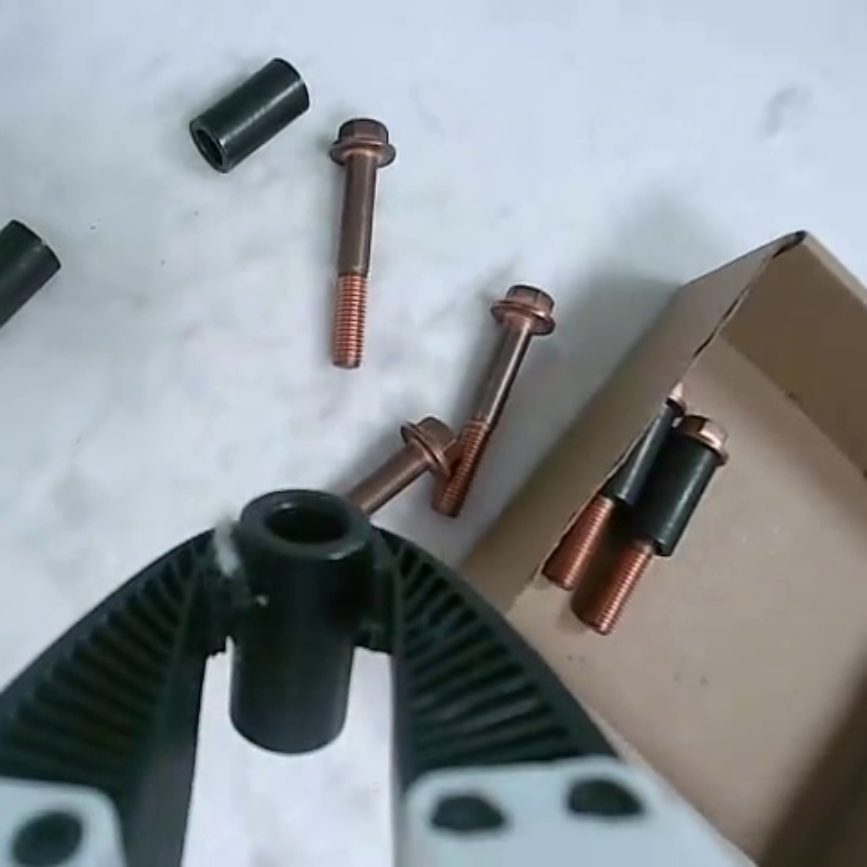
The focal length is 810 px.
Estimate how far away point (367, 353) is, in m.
0.252
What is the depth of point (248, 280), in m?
0.248
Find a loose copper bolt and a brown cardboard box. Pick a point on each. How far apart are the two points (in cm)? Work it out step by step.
Loose copper bolt: at (354, 244), depth ≈ 24.8 cm
Brown cardboard box: at (806, 598), depth ≈ 27.1 cm
Difference across the image ≈ 18.8 cm
Depth difference = 27.1 − 24.8 = 2.3 cm
Straight-line distance = √(difference across the image² + depth difference²) = √(18.8² + 2.3²) = 18.9 cm
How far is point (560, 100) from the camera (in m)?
0.282
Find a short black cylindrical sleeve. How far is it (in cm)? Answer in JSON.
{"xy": [300, 660], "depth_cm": 11.9}
